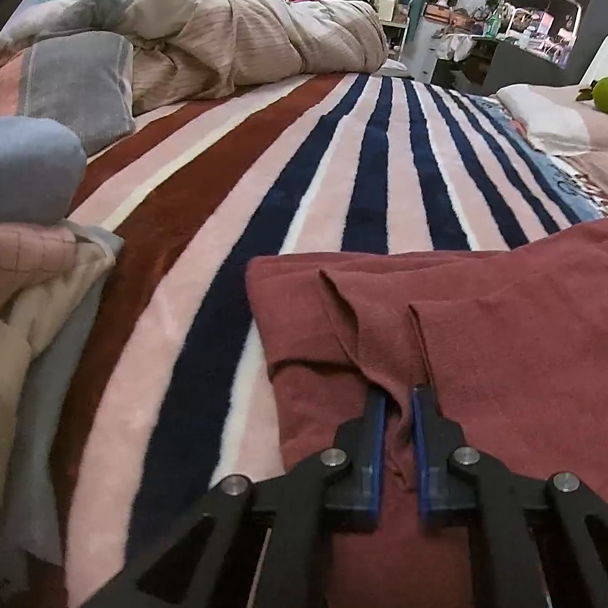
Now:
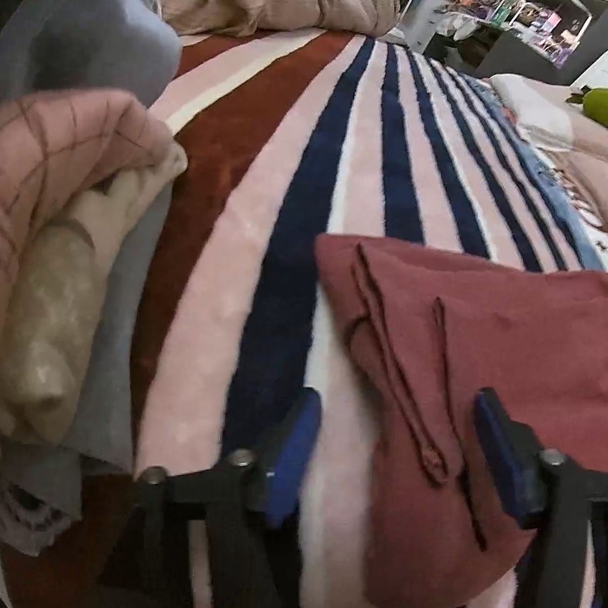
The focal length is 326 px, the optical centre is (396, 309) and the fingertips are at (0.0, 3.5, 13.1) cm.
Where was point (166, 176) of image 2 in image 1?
[81, 280]
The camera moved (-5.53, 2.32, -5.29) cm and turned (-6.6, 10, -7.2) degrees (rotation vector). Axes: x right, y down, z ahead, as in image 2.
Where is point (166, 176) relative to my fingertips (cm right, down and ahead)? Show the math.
Match in image 1: (81, 280)
Lens distortion: too large to triangulate
Depth ~ 12.7 cm
Right of the camera ~ -11.9 cm
Down from the camera ~ -6.9 cm
Offset = (right, down, depth) - fingertips = (-11.9, -6.9, 12.7) - (0.0, 3.5, 13.1) = (-11.9, -10.4, -0.4) cm
Between the fingers? no
